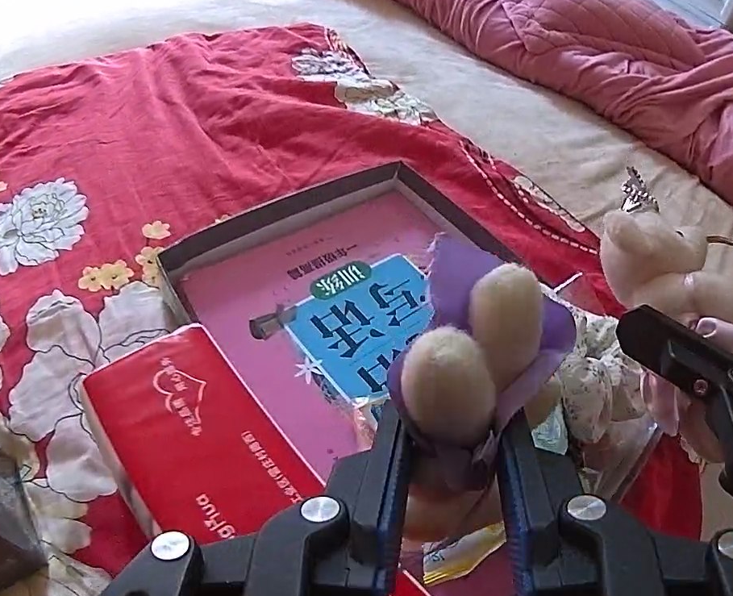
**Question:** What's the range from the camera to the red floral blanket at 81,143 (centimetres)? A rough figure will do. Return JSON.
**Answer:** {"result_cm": 42}

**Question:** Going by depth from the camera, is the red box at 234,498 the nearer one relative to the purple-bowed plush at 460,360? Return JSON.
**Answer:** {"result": false}

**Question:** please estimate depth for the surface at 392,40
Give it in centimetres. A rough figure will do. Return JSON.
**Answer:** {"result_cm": 69}

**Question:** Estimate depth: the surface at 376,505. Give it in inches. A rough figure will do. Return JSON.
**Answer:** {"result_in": 3}

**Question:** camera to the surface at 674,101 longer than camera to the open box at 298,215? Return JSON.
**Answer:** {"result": true}

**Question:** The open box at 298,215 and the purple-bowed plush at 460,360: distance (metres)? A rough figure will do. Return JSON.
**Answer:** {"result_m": 0.30}

